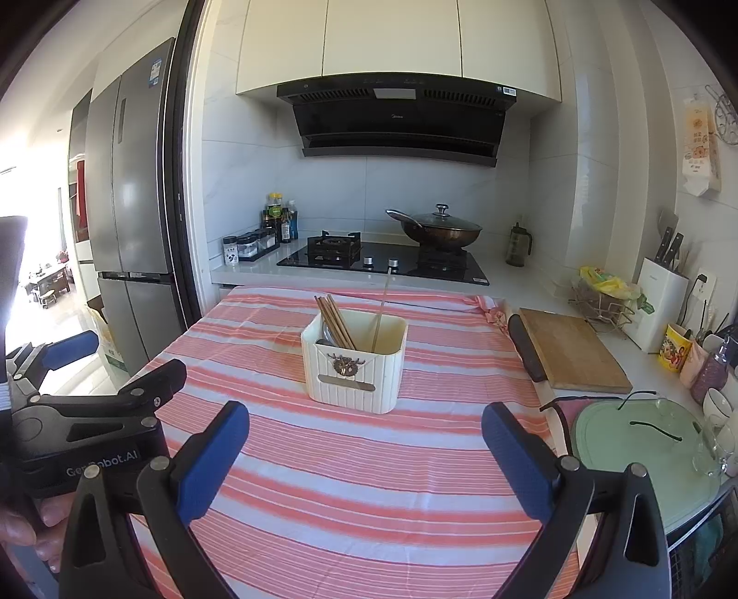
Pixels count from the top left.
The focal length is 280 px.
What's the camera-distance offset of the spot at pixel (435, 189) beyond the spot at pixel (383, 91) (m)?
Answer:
about 0.402 metres
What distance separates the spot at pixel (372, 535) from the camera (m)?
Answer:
about 0.271 metres
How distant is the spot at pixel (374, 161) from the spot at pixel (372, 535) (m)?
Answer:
about 1.372 metres
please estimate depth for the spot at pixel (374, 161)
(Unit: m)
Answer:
about 1.201 metres
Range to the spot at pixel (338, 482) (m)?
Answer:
about 0.343 metres
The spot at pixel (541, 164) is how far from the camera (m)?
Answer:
about 0.895 metres
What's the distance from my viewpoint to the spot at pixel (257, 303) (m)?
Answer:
about 0.825 metres
